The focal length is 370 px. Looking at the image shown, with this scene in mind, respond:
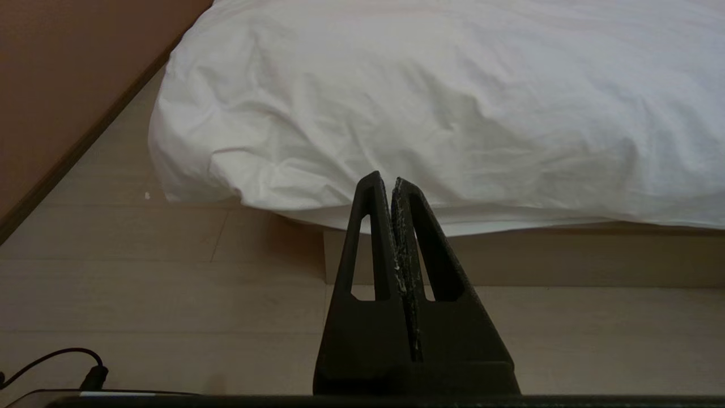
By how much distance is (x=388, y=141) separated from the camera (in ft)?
1.57

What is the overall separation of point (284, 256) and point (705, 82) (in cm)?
86.1

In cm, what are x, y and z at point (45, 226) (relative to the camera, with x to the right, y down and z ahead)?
(-87.6, 5.7, 100.1)

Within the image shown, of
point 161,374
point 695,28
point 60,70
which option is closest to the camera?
point 695,28

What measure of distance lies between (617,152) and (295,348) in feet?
2.23

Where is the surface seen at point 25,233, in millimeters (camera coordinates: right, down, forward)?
(-908, 76, 980)

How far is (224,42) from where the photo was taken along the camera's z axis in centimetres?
51.4

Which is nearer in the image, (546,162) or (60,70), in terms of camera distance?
(546,162)

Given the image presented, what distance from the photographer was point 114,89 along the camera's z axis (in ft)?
4.52

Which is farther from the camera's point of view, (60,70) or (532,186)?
(60,70)

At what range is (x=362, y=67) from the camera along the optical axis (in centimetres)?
47.0

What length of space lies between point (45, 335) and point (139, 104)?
0.96m

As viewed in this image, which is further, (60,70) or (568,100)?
(60,70)

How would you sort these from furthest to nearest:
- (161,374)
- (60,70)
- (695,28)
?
(60,70) → (161,374) → (695,28)

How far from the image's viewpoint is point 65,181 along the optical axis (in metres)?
1.13

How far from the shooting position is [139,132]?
1.31 meters

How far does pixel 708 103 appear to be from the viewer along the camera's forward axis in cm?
47.3

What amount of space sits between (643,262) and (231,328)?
95.3 cm

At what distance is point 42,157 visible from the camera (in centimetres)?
107.4

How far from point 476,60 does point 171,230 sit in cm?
89.3

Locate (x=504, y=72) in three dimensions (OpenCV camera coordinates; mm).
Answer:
(184, -173, 474)

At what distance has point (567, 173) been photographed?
19.84 inches

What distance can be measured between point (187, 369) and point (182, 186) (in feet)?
1.41
